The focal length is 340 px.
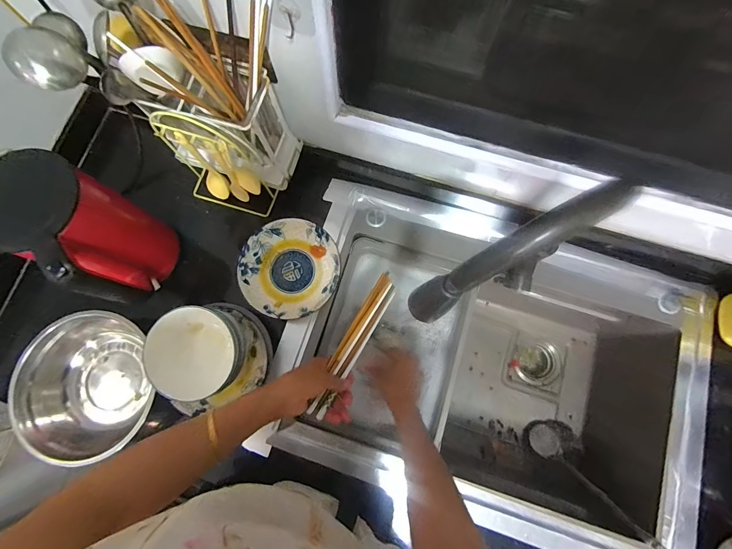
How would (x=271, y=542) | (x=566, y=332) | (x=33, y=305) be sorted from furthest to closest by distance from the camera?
(x=566, y=332), (x=33, y=305), (x=271, y=542)

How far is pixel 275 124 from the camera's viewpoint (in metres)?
0.527

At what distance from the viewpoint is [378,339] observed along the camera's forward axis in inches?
26.10

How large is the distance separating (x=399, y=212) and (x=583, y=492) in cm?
65.2

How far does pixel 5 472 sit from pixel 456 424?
3.322 ft

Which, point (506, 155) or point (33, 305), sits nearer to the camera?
point (506, 155)

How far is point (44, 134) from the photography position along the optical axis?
2.100 ft

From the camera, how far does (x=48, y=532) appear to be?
0.888 ft

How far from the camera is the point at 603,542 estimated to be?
0.516 metres

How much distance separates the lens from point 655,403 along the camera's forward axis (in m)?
0.620

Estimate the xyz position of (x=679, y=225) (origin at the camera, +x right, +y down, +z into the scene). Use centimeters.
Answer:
(62.3, -9.8, 69.2)

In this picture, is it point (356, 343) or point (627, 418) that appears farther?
point (627, 418)

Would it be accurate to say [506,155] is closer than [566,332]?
Yes

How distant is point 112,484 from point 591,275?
787 mm

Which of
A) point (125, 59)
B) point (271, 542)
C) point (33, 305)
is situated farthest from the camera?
point (33, 305)

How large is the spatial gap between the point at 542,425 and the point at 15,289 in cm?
110.7

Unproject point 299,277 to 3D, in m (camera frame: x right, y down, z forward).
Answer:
(-0.122, 0.005, 0.606)

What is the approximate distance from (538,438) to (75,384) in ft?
3.002

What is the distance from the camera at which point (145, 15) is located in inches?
14.69

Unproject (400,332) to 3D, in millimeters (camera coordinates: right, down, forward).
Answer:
(68, 116, 671)

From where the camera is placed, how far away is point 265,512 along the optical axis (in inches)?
11.55

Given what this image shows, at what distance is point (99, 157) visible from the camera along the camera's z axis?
2.296 feet

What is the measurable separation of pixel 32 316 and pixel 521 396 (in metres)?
1.020
